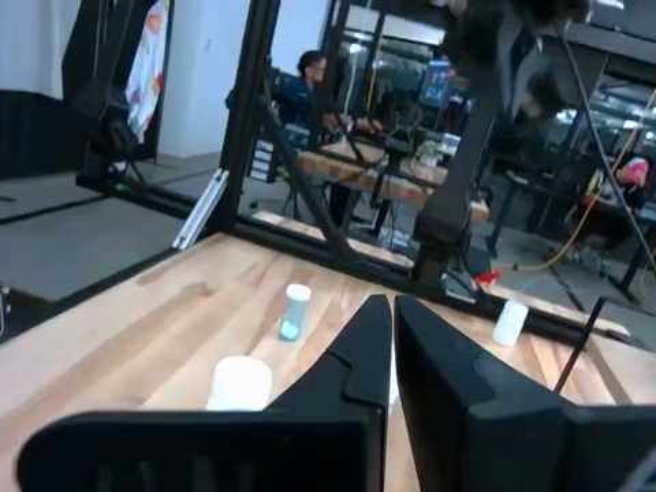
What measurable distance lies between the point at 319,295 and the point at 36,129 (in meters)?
3.416

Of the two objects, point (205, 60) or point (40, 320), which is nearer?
point (40, 320)

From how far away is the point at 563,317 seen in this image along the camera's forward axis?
0.745 meters

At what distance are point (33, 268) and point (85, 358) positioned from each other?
222.6cm

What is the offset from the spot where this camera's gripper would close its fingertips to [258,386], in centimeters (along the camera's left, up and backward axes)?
(6.4, -7.7, -19.7)

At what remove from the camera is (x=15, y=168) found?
10.462 ft

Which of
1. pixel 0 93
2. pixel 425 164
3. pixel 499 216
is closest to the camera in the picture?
pixel 425 164

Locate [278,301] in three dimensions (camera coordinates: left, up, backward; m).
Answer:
(0.065, -0.074, -0.601)

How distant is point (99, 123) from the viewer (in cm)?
75.0

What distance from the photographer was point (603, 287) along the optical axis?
3.985 metres

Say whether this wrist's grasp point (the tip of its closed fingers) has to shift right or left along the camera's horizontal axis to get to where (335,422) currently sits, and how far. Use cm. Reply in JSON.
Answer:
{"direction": "left", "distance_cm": 1.7}

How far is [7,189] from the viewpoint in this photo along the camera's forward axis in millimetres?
3114

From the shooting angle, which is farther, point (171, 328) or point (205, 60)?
point (205, 60)

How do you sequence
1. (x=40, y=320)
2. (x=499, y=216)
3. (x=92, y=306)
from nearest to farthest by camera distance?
(x=40, y=320) → (x=92, y=306) → (x=499, y=216)

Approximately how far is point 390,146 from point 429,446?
6.919ft

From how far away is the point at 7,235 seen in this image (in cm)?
252.5

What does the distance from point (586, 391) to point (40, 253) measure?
261.6cm

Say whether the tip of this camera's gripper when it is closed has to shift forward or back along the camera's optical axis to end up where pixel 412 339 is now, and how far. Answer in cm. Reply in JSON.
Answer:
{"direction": "back", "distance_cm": 2.5}

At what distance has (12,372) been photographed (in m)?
0.379

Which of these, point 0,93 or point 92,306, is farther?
point 0,93

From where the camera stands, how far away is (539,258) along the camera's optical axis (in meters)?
4.349

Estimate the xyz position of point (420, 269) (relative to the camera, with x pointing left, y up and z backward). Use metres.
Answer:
(-0.153, -0.039, -0.730)

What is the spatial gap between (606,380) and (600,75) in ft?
16.331

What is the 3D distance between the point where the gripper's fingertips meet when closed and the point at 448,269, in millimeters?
650

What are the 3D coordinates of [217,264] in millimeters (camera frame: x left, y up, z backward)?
(160, -27, -668)

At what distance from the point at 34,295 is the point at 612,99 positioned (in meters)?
4.973

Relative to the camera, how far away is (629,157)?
4243 millimetres
